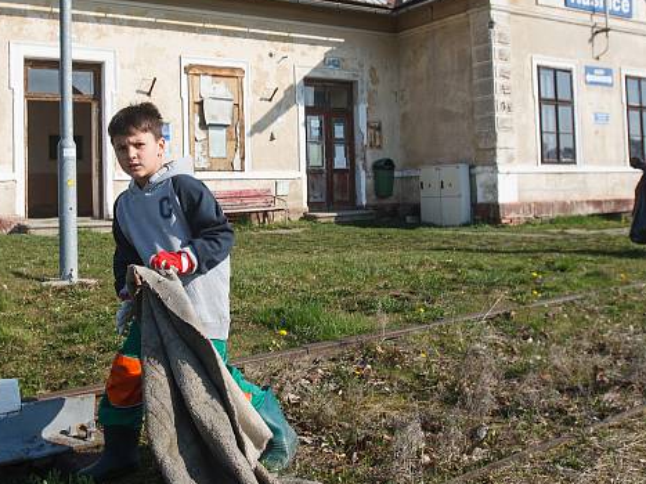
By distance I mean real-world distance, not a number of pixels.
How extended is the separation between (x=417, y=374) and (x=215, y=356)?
7.52ft

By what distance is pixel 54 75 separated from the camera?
1334 centimetres

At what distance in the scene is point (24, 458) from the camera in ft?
10.2

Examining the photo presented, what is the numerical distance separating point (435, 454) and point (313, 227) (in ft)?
36.0

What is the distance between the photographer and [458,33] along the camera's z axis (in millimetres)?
16187

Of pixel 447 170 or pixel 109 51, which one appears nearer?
pixel 109 51

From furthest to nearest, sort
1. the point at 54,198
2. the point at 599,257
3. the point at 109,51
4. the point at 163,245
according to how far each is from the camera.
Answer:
1. the point at 54,198
2. the point at 109,51
3. the point at 599,257
4. the point at 163,245

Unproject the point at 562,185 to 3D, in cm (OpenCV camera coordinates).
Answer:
(540, -129, 1694)

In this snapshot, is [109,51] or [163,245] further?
[109,51]

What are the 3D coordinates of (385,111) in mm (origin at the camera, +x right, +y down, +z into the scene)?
(1475, -3127, 17375)

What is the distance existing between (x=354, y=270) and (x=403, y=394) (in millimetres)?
3571

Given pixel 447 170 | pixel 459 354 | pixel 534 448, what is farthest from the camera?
pixel 447 170

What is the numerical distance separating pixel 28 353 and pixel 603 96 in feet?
54.2

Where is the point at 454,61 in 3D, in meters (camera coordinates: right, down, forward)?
(2.92, -4.03, 16.28)

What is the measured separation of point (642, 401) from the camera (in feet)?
13.6

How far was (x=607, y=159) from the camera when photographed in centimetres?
1802

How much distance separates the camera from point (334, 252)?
9938 millimetres

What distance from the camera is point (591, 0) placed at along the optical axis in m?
17.7

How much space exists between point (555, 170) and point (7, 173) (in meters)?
11.6

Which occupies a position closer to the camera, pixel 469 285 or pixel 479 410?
pixel 479 410

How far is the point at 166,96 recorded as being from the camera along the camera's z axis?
14.2 metres

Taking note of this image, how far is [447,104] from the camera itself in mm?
16458

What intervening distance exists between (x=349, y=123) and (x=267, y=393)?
14.3 meters
